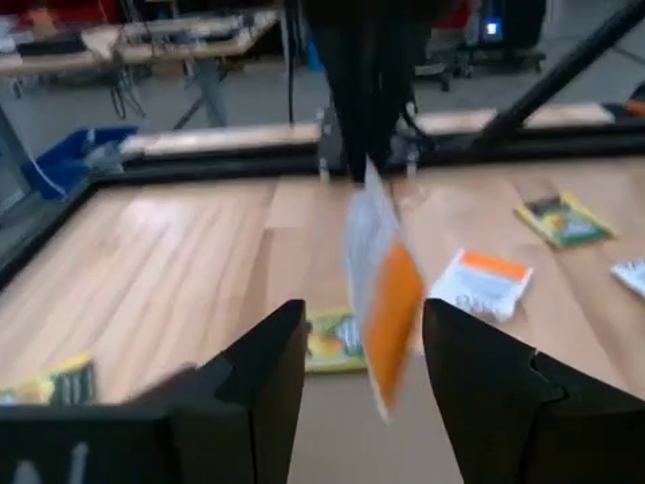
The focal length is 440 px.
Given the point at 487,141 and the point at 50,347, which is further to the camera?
the point at 487,141

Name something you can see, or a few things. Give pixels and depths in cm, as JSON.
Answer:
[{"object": "orange-and-white tea packet", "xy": [380, 296], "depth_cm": 12.9}]

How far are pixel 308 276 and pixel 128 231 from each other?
0.230 m

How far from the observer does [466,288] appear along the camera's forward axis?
0.364 m

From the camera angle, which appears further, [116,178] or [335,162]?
[116,178]

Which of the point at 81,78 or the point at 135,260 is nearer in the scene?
the point at 135,260

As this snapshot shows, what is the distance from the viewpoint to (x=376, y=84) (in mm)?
143

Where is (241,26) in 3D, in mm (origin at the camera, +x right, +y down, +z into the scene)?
(-334, -887, 1793)

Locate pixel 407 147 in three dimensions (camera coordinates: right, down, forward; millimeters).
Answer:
(107, -118, 544)

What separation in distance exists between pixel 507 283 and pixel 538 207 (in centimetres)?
12.7

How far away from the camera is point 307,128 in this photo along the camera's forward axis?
26.74 inches

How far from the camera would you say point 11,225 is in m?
2.256

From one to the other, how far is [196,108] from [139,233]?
2885mm

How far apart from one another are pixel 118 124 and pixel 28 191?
832mm

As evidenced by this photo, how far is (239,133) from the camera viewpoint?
2.230ft

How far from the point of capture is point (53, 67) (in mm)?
1705

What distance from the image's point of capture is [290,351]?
0.273 ft

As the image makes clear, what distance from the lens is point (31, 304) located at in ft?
1.329
